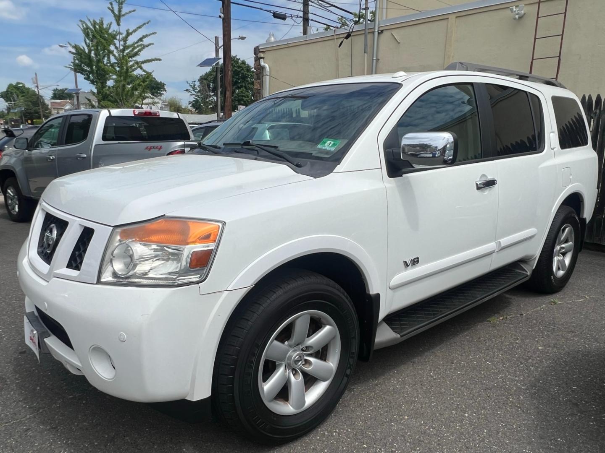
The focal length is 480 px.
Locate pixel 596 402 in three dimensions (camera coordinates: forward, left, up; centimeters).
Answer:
(278, -170, -102)

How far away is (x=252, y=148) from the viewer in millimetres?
2934

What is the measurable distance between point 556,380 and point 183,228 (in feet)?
8.20

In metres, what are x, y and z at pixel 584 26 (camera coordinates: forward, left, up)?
(8.31, -4.87, 3.46)

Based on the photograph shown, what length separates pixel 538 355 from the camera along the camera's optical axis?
10.8ft

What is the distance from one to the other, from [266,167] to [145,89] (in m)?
19.2

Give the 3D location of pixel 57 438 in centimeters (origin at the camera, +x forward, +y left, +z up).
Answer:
(234, 119, -103)

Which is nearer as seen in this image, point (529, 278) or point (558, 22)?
point (529, 278)

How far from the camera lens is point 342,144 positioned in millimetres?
2633

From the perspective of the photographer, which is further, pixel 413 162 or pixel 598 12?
pixel 598 12

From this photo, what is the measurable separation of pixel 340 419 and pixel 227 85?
15.9 metres

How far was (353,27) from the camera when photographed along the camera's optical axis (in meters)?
12.1

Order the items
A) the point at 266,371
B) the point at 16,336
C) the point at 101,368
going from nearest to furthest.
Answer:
the point at 101,368 → the point at 266,371 → the point at 16,336

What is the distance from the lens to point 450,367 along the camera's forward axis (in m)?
3.11

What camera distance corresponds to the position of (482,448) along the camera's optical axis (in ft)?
7.66

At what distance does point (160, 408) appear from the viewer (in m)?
2.00

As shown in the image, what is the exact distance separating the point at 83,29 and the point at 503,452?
21621mm

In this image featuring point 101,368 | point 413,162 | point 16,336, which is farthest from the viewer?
point 16,336

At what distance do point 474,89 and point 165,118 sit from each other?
5527 mm

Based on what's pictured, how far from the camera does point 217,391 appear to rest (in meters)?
2.03

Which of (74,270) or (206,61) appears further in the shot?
(206,61)

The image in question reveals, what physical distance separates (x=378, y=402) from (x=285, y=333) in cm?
80

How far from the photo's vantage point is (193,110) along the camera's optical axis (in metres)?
79.1
